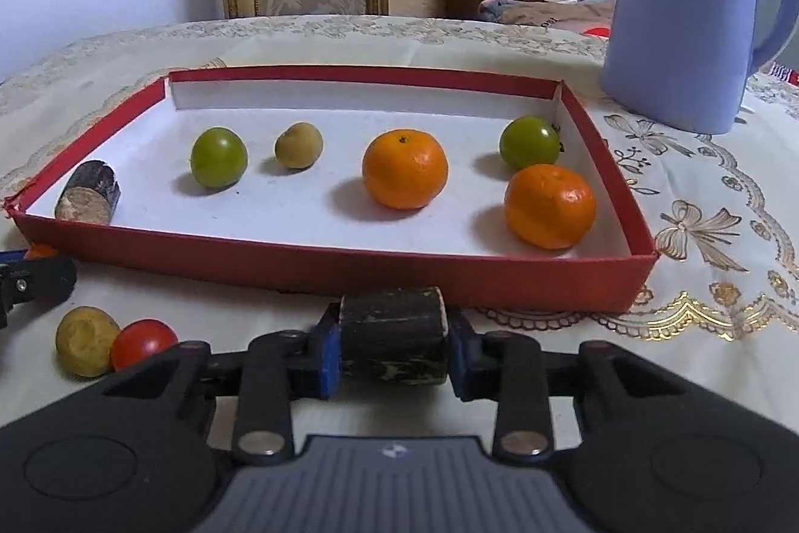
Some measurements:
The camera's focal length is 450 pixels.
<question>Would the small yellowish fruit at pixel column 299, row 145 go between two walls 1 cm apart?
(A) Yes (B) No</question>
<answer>B</answer>
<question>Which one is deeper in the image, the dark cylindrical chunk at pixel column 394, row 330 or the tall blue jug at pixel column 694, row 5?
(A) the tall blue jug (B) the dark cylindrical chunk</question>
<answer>A</answer>
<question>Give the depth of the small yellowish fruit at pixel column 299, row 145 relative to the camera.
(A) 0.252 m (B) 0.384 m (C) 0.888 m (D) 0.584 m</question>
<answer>A</answer>
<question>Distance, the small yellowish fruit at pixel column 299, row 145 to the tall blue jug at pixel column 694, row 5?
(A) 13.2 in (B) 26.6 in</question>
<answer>A</answer>
